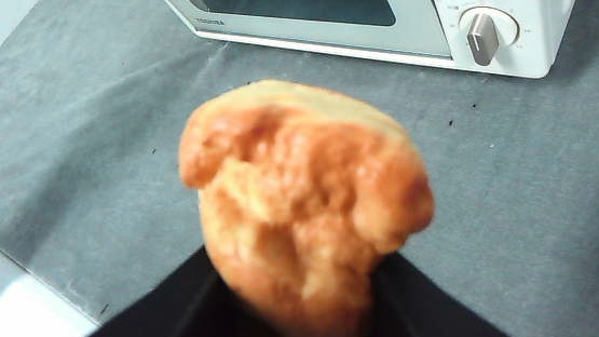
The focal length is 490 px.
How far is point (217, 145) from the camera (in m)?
0.09
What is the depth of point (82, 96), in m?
0.64
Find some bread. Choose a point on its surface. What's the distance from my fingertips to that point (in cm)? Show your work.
Where the fingertips would meet: at (297, 235), depth ~ 12.3 cm
Bread: at (301, 207), depth ~ 8.3 cm
Forward = object depth - fingertip depth = 8.3 - 12.3 = -4.0 cm
Right of the fingertips ~ 0.0 cm
Down from the fingertips ~ -1.4 cm
Straight-line distance = sqrt(forward**2 + right**2 + down**2) = sqrt((-4.0)**2 + 0.0**2 + (-1.4)**2) = 4.2 cm
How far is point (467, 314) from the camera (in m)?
0.08
